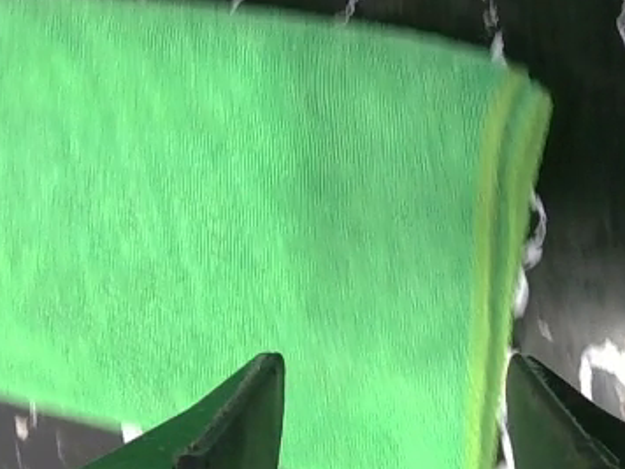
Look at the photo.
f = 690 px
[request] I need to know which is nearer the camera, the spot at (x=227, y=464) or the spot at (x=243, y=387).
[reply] spot at (x=227, y=464)
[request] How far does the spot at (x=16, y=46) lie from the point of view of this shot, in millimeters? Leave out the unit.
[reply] 222
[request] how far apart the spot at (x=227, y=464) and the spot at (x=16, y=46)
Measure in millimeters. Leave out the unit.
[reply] 168
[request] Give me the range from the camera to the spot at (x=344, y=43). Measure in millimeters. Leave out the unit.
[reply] 183
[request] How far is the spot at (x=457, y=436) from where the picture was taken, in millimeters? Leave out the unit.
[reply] 198
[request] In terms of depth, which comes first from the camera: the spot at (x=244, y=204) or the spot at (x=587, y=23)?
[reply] spot at (x=587, y=23)
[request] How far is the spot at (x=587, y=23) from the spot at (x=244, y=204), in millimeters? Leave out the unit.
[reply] 104
